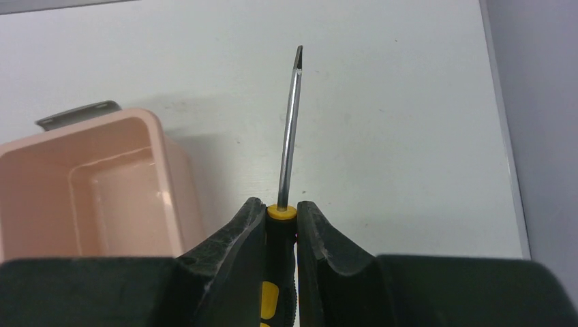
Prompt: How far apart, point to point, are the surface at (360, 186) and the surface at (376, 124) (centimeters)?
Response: 10.1

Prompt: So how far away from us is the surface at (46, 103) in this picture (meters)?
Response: 0.507

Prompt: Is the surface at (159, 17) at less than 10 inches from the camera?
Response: No.

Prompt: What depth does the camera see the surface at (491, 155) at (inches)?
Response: 17.6

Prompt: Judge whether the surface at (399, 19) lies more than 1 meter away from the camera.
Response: No.

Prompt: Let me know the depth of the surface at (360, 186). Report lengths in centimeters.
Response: 45.6

